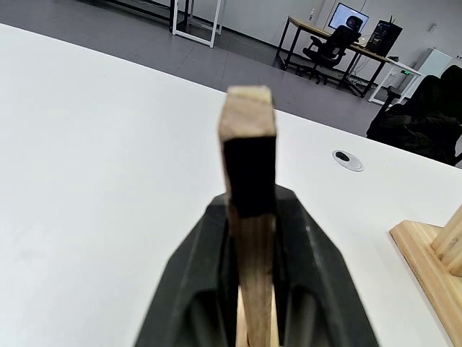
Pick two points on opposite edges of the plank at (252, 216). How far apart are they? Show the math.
Real size ~ 1.3 cm
Opposite edges: (227, 216), (274, 216)
Apparent size = 274 - 227 = 47 px
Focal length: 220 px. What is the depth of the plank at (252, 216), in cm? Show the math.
Distance from the camera = focal length * real size / apparent size = 220 * 1.3 / 47 = 6.1 cm
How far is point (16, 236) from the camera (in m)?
0.179
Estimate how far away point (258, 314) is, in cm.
8.9
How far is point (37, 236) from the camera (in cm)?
18.3
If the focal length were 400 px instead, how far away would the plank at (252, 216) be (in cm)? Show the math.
Distance from the camera = focal length * real size / apparent size = 400 * 1.3 / 47 = 11.1 cm
